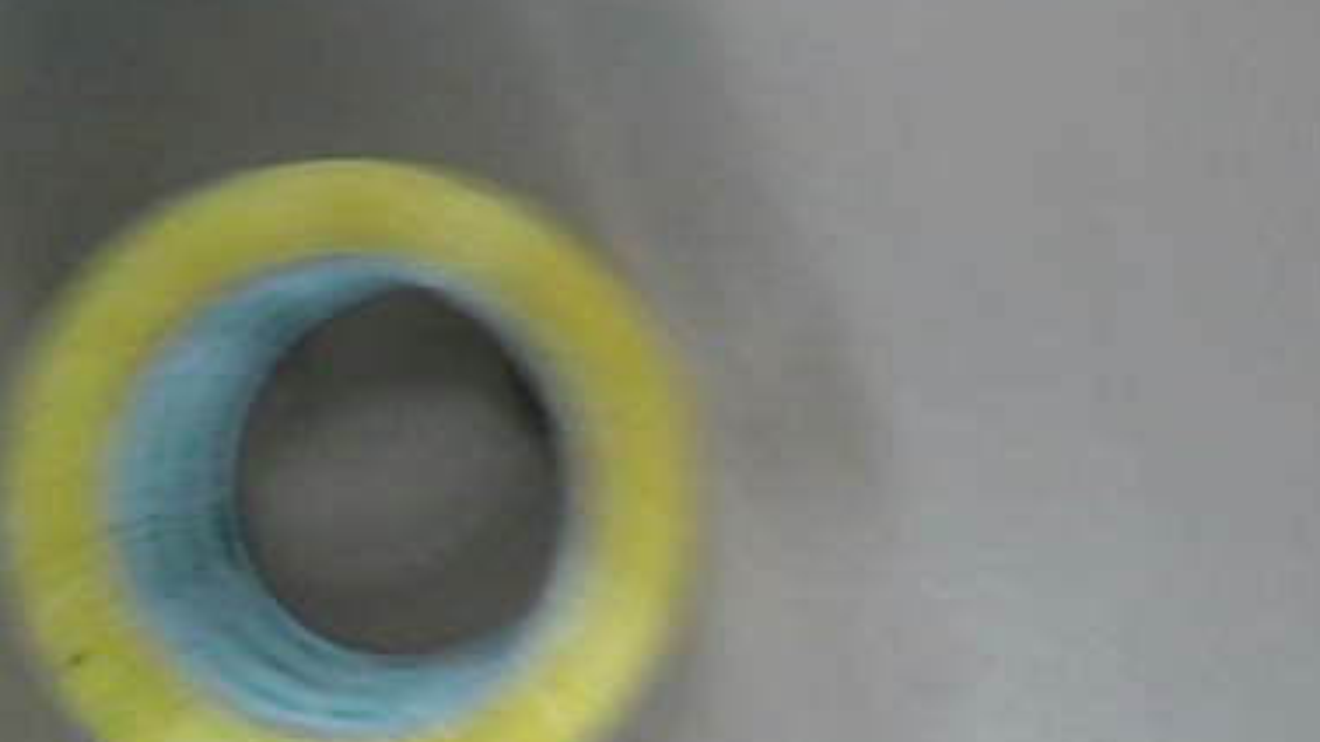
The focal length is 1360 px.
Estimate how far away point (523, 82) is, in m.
0.27
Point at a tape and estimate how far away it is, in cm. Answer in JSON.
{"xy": [341, 498], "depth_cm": 25.9}
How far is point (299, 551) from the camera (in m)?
0.26
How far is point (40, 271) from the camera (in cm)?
25.6
